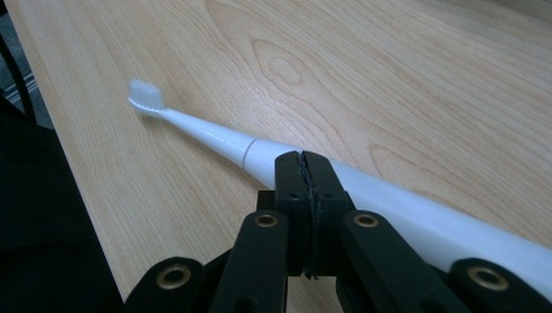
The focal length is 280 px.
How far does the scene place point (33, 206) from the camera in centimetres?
15.3

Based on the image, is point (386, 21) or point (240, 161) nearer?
point (240, 161)

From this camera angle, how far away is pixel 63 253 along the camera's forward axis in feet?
0.469

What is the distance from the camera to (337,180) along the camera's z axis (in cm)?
8.5

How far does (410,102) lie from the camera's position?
0.142m

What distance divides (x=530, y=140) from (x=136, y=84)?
198mm

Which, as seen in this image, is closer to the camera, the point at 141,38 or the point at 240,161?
the point at 240,161

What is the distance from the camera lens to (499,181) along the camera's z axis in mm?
121

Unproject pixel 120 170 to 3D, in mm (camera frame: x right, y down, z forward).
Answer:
(-85, 8, 155)

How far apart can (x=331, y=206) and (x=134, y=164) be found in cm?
12.1

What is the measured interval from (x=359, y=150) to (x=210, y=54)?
0.364 ft

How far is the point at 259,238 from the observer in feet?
0.210

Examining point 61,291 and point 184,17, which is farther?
point 184,17

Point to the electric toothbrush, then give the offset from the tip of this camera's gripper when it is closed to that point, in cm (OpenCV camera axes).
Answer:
(215,138), offset (-3.9, -1.5, 2.8)

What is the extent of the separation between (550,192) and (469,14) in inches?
4.05

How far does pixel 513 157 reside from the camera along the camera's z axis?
12.4 centimetres

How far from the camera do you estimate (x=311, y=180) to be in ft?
0.283

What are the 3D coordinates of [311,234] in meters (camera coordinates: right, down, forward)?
(0.010, 0.022, 0.080)
